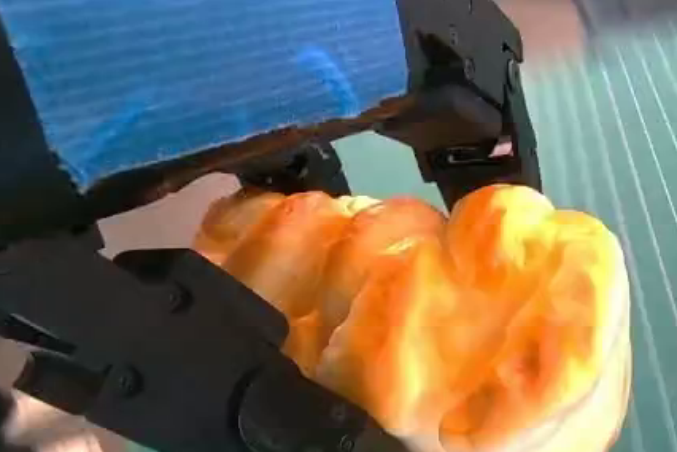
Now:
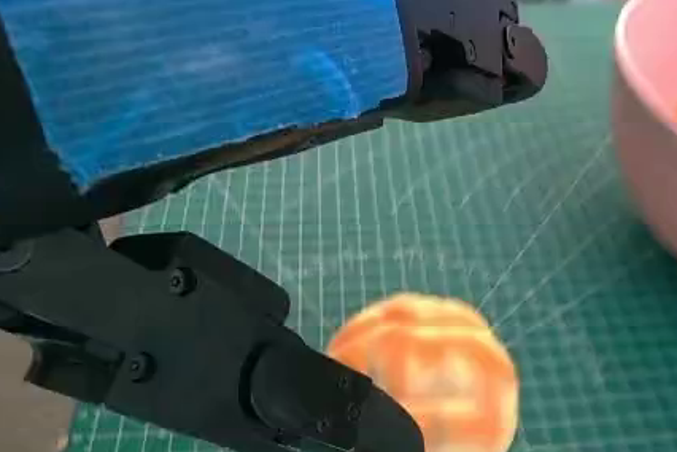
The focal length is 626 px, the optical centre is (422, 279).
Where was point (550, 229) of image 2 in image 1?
out of view
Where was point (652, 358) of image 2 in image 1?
out of view
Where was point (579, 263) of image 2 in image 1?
out of view
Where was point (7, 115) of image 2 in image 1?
on the gripper
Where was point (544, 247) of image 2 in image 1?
out of view
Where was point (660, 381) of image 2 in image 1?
out of view
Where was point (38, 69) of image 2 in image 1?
on the gripper
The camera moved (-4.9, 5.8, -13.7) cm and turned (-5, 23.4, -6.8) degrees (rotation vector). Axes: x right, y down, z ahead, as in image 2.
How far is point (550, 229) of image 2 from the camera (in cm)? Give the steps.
Same point in image 1: out of view, so can't triangulate
Estimated depth ~ 32.6 cm
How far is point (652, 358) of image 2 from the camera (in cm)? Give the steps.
Same point in image 1: out of view, so can't triangulate
Estimated depth ~ 27.6 cm
